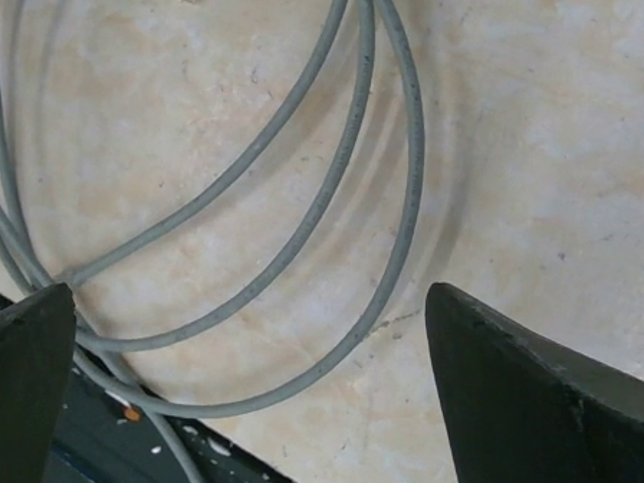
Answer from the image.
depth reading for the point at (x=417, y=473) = 29.6 cm
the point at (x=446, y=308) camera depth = 13.7 cm
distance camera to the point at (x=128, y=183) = 32.6 cm
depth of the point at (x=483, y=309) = 12.4 cm
